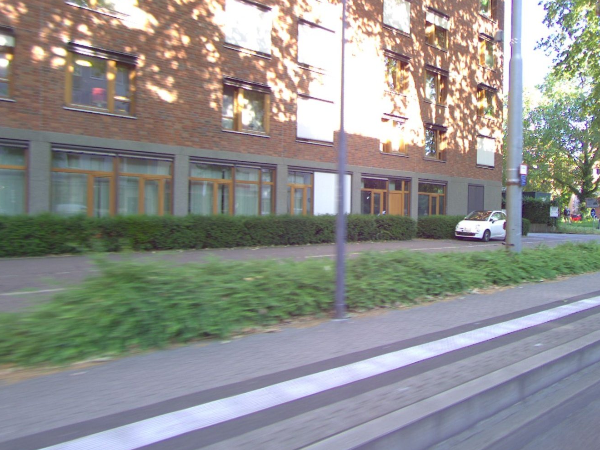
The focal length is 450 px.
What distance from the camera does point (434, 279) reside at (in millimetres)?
6380

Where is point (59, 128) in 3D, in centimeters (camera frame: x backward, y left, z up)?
(-1416, 708, 276)

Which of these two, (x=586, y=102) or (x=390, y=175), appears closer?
(x=390, y=175)

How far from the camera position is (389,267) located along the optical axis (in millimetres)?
6140

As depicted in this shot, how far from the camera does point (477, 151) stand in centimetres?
2624

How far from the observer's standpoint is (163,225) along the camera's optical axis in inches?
558

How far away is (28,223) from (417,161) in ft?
56.8

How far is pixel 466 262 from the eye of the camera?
7.73m

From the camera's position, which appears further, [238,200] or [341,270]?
[238,200]

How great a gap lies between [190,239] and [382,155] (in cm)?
1099

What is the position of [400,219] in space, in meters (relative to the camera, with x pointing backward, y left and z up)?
(-19.77, -4.49, 0.25)

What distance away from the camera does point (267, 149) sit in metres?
18.1

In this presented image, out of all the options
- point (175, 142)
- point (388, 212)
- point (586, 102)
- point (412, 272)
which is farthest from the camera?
point (586, 102)

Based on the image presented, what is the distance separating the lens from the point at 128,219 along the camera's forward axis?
44.4 feet

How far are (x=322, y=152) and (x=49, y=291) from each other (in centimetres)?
1584

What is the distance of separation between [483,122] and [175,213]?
1959cm

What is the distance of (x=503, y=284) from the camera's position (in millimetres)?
7200

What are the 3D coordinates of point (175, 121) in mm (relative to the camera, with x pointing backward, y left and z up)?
(-16081, 4246, 3466)

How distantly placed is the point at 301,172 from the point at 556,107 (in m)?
45.9

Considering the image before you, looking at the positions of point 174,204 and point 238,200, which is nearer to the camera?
point 174,204

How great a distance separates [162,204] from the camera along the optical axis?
1607cm

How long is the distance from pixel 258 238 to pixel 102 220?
4.86m

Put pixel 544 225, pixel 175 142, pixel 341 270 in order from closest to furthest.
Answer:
pixel 341 270
pixel 175 142
pixel 544 225
